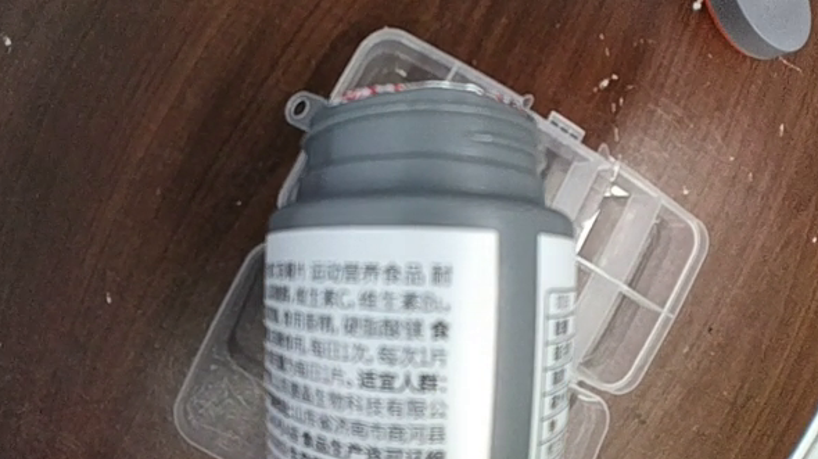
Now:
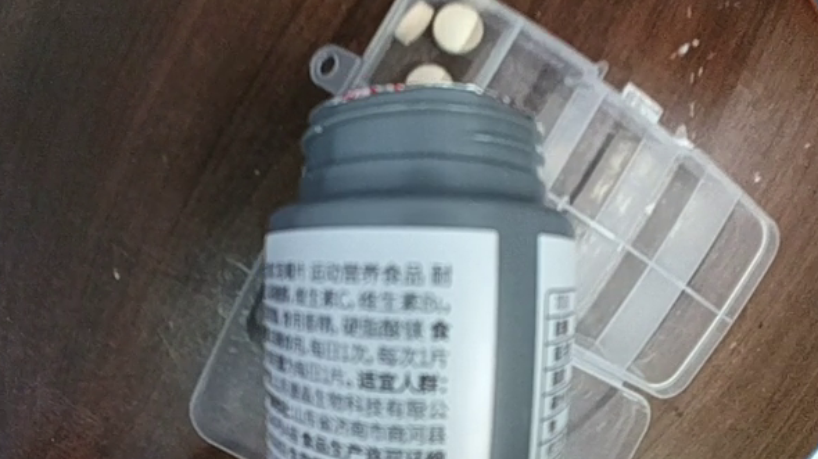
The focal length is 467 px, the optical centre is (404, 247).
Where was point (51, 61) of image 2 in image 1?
[60, 104]
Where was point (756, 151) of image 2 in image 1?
[682, 167]
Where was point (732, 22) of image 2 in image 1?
[648, 56]
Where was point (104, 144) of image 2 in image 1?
[104, 178]
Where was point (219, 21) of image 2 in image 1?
[210, 73]
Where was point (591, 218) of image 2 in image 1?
hidden
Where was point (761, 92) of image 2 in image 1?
[681, 114]
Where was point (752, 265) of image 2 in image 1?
[692, 271]
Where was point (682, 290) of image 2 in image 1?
[625, 293]
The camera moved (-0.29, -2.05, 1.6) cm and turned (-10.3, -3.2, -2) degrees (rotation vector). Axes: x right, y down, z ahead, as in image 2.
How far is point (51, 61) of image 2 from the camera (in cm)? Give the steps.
Same point in image 1: (60, 104)
Lens distortion: too large to triangulate
Depth ≈ 11.0 cm
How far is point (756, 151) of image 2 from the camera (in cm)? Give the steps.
Same point in image 1: (682, 167)
Lens distortion: too large to triangulate
Depth ≈ 12.0 cm
